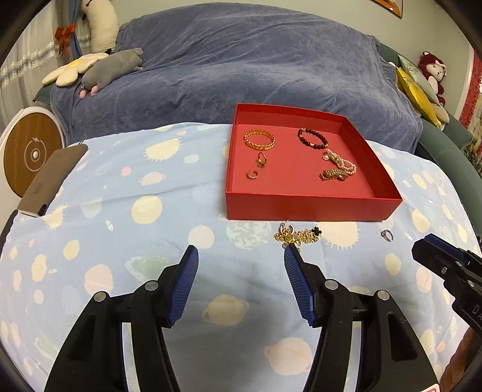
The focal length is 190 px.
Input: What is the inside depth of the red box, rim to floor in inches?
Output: 1.9
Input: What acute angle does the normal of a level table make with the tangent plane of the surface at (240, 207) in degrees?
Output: 2
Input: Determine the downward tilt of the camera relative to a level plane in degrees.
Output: 50
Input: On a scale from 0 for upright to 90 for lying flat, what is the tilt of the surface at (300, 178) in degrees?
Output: 88
